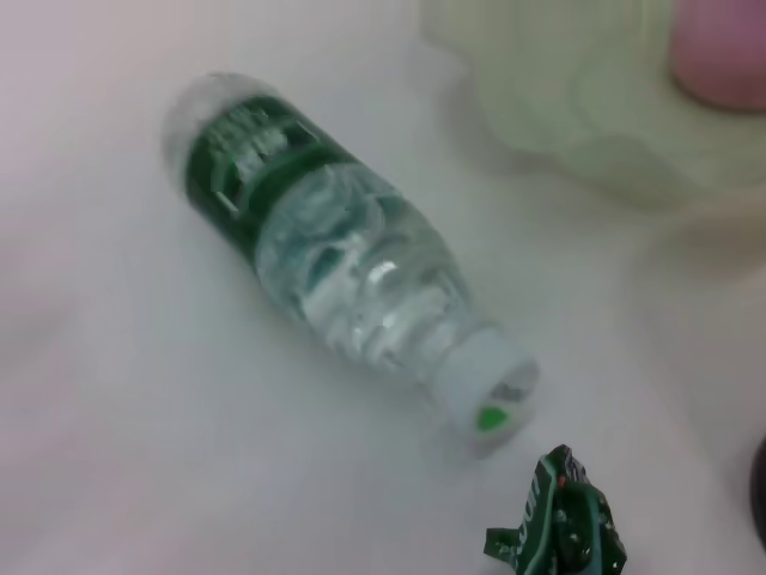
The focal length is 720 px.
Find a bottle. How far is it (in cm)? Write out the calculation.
Pixel: (347, 258)
Endpoints: (299, 323), (401, 196)
Size in the image = sqrt((401 - 299)^2 + (323 - 196)^2) = 163 px
Real size ≈ 5.6 cm
Depth = focal length * real size / size in the image = 720 * 5.6 / 163 = 24.7 cm
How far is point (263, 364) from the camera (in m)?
0.271
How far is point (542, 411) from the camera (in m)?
0.241
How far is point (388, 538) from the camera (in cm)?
22.5
